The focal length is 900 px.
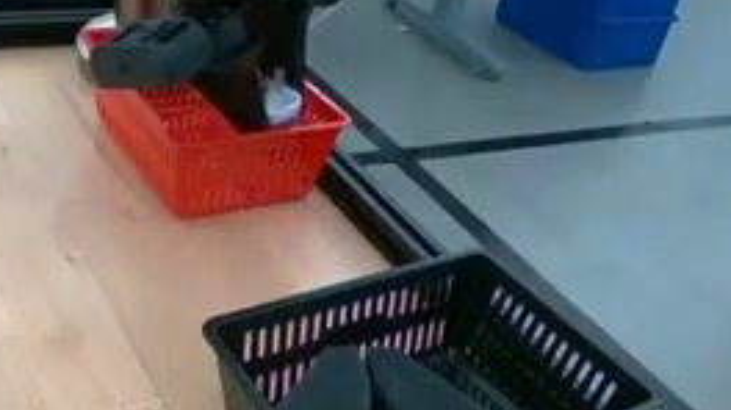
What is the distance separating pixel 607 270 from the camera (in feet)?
7.007

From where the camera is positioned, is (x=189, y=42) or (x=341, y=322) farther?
(x=189, y=42)

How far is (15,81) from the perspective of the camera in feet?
1.951

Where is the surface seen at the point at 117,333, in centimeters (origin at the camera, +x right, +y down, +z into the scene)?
(-11.5, 6.0, 40.7)

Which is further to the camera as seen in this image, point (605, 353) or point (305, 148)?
point (305, 148)

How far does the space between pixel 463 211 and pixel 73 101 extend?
1695 mm

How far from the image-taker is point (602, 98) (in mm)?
3015

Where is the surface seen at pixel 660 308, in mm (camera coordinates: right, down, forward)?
(641, 230, 2046)

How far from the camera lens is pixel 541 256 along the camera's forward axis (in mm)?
2123

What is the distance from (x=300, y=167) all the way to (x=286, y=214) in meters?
0.029

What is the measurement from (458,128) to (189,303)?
2228 mm

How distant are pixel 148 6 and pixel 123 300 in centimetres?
26.0

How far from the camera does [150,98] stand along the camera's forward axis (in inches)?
21.07

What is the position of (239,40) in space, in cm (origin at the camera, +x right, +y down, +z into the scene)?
(-6.6, -8.5, 46.2)

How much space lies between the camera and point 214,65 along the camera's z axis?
453mm

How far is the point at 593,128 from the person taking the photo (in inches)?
110.59

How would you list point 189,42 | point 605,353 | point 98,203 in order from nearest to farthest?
point 605,353, point 189,42, point 98,203

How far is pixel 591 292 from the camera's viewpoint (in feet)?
6.697

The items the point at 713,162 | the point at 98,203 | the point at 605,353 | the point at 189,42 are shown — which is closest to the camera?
the point at 605,353

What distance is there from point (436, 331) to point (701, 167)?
248.4cm

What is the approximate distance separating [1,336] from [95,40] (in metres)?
0.236

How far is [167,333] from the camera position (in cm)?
41.4
